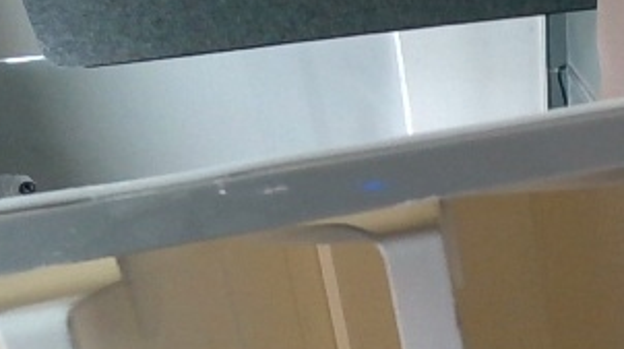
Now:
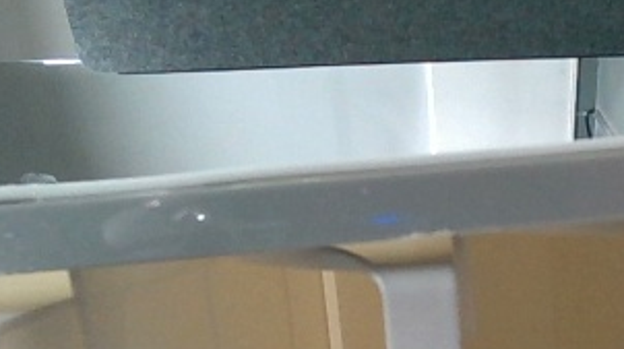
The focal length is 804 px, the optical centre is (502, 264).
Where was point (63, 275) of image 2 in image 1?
[111, 261]
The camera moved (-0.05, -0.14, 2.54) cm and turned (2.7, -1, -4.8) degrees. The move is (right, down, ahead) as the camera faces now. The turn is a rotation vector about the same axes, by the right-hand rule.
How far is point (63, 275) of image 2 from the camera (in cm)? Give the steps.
In image 1: (111, 261)
Lens distortion: small
With the camera's turn undone = (111, 261) rotated by (-2.7, 1, 4.8) degrees = (128, 267)
Parallax in x = 128 − 63 = 65 px
Pixels from centre = 128 − 502 = -374 px
Depth = (focal length × move right − pixels from centre × move ahead) / parallax = (804 × (-0.05) − (-374) × 2.54) / 65 = (-40.2 − (-949.96)) / 65 = 909.76 / 65 = 14.0 cm
